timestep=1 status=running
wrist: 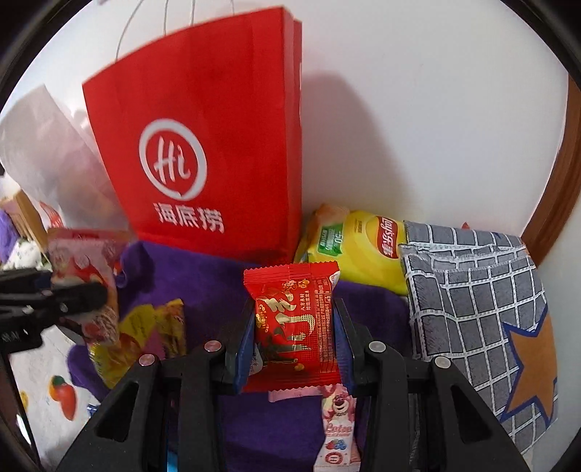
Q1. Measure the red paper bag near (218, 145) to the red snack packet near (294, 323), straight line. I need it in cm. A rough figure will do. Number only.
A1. 14

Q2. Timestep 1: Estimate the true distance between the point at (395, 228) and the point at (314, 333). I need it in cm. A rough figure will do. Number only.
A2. 22

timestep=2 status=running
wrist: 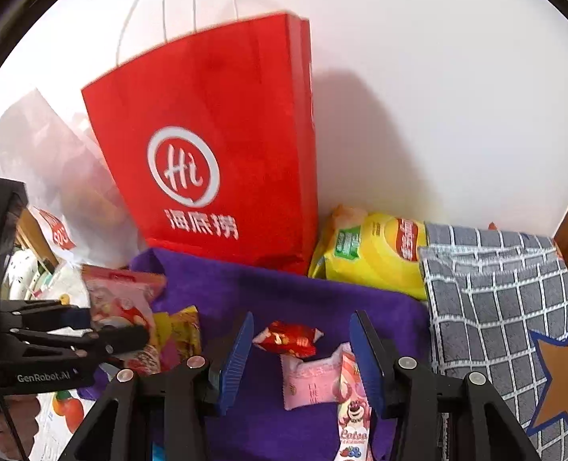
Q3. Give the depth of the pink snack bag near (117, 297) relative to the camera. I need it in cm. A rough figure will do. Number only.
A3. 15

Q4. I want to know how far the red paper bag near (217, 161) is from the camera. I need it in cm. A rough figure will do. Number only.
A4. 19

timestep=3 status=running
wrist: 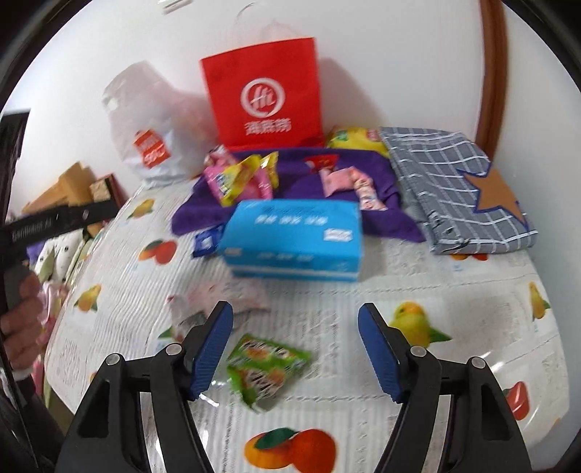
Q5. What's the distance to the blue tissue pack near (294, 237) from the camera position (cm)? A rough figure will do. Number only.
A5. 23

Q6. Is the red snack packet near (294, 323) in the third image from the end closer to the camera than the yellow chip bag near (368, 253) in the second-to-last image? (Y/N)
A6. Y

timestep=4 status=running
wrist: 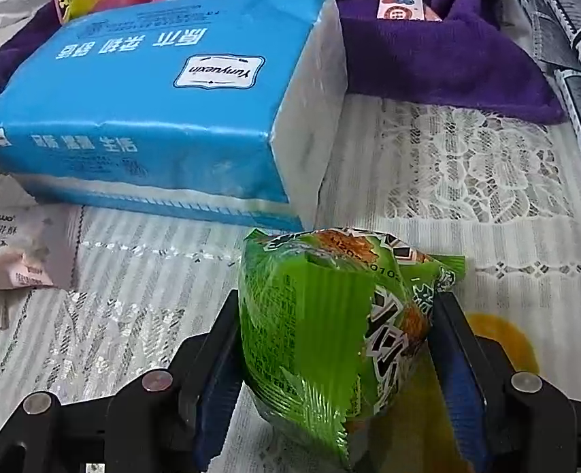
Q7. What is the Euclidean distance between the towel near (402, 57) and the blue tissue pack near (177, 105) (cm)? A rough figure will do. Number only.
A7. 10

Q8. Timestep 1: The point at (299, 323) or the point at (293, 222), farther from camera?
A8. point at (293, 222)

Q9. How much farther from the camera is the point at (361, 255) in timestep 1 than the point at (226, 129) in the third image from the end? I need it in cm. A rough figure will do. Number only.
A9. 8

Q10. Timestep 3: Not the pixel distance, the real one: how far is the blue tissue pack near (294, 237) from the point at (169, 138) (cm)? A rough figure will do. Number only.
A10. 38

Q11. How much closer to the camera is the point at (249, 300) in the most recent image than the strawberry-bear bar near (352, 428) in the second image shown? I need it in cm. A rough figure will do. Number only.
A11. 5

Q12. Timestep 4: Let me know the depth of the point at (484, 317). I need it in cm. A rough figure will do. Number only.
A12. 12

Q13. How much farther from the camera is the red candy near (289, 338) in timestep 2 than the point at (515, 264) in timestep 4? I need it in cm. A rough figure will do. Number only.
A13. 6

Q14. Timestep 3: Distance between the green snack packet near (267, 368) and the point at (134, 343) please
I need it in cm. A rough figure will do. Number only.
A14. 19

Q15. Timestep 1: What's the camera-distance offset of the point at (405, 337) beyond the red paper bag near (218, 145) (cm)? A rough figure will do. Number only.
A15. 4

